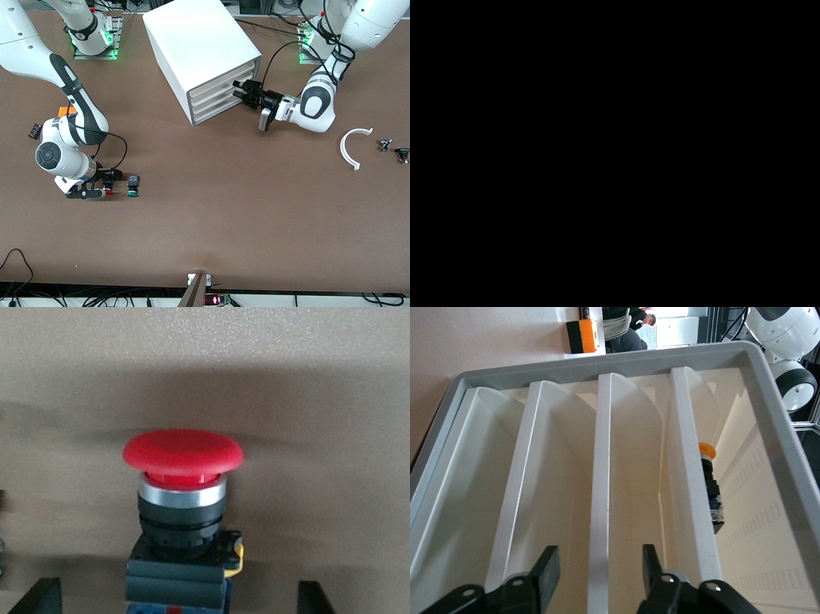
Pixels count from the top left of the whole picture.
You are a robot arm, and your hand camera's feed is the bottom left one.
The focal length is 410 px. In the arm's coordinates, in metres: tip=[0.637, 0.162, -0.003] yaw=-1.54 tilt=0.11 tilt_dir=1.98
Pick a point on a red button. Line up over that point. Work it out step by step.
Red button: at (182, 536)
Where the gripper would land: (183, 592)
Error right in the picture ≈ 0.005 m
Error up in the picture ≈ 0.034 m
Picture right, in the arm's axes = (cos(yaw), sin(yaw)) = (cos(-1.54), sin(-1.54)) = (0.031, -1.000)
Picture up, in the arm's axes = (-sin(yaw), cos(yaw)) = (1.000, 0.031)
Move = error right * picture right + error up * picture up = 0.005 * (0.031, -1.000) + 0.034 * (1.000, 0.031) = (0.034, -0.004) m
Goal = tip + move = (0.637, 0.162) + (0.034, -0.004) = (0.671, 0.158) m
Distance to move = sqrt(0.034^2 + (-0.004)^2) = 0.034 m
Lined up already (within 0.02 m)? 0.034 >= 0.02, so no
